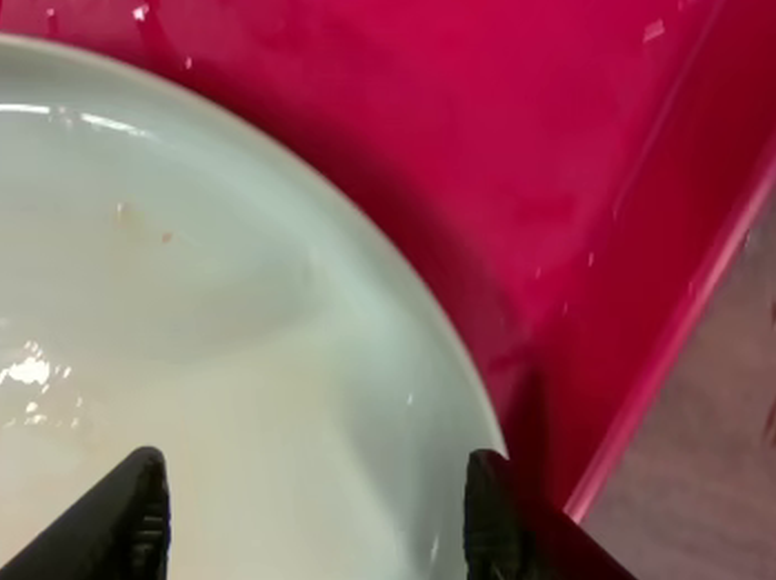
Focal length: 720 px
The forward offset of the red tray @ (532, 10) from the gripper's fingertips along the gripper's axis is 4.7 cm.
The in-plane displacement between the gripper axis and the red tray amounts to 3.4 cm to the right and 5.4 cm up.
